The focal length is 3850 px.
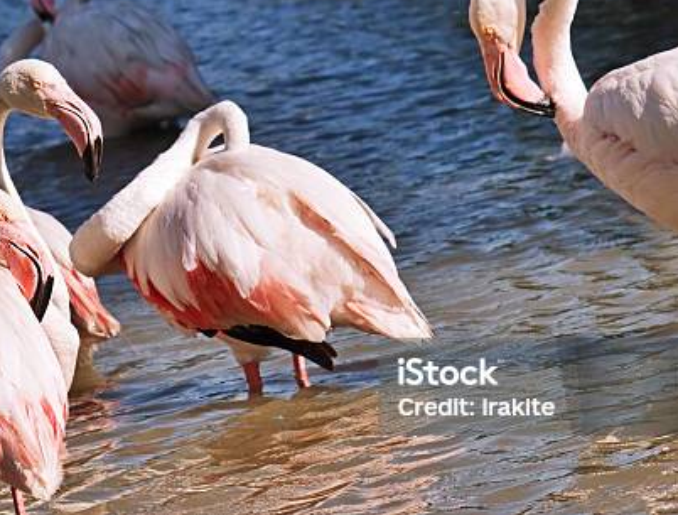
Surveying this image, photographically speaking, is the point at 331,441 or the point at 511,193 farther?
the point at 511,193

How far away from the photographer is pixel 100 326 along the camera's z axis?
518 inches

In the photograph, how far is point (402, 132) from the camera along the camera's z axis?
18.0 m

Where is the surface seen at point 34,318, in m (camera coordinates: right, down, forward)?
(-0.83, 0.16, 10.45)

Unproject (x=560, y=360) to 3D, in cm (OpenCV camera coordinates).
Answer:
(68, 31, 1177)

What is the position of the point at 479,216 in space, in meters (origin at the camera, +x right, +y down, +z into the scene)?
(0.55, -0.16, 15.06)

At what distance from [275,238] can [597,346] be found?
1.18 m

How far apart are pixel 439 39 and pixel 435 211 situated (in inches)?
228

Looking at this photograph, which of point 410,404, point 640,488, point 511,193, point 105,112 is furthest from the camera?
point 105,112

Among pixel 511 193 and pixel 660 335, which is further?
pixel 511 193

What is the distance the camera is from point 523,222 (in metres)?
14.7

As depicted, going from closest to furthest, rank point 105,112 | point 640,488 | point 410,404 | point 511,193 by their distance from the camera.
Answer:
point 640,488, point 410,404, point 511,193, point 105,112

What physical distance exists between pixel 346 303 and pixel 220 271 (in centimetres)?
42

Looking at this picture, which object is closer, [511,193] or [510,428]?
[510,428]

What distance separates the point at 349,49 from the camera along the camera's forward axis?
21.5m

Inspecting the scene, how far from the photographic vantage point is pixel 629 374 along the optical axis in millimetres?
11279

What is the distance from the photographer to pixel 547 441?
10.5 metres

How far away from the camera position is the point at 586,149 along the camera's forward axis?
12020 millimetres

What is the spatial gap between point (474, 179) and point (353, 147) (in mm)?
1943

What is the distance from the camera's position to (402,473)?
10.3m

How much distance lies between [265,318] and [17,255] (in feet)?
2.99

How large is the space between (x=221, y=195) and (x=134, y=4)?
8.90 metres

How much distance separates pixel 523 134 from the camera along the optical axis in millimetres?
17279
